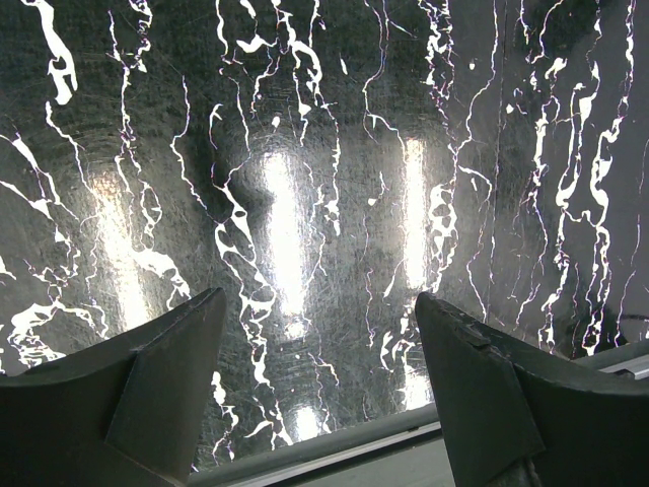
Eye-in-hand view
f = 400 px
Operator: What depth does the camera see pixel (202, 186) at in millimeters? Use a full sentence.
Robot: From the viewpoint of this photo, pixel (202, 186) is 257 millimeters away.
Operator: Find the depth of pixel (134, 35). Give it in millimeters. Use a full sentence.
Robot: The depth at pixel (134, 35) is 224 millimeters.
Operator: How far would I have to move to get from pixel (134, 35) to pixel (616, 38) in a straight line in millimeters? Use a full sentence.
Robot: A straight line from pixel (134, 35) to pixel (616, 38) would be 371 millimeters long.
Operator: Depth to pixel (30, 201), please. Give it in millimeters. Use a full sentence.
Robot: Looking through the camera, pixel (30, 201) is about 229 millimeters away.
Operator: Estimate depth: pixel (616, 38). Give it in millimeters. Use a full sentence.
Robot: Pixel (616, 38) lies at roughly 327 millimeters from the camera.
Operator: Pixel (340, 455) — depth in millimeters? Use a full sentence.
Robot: From the lens, pixel (340, 455) is about 353 millimeters away.
